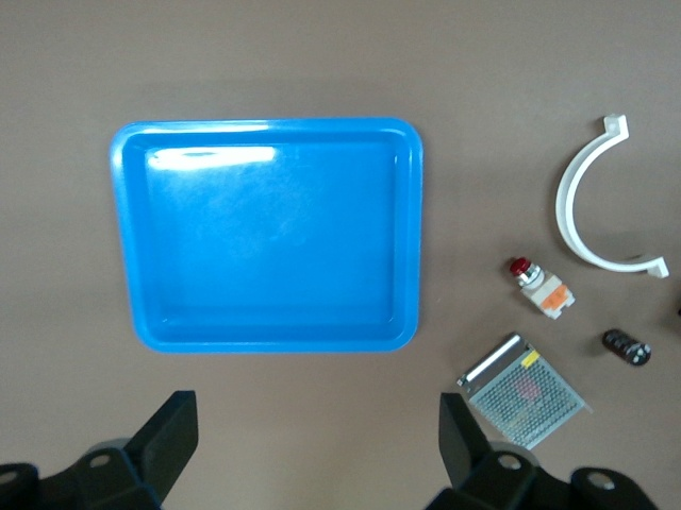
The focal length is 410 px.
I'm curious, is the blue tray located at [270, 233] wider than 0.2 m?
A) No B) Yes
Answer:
B
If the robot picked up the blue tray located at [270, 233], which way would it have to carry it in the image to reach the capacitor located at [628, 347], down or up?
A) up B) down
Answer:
B
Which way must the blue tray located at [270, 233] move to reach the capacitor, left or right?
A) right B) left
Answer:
A
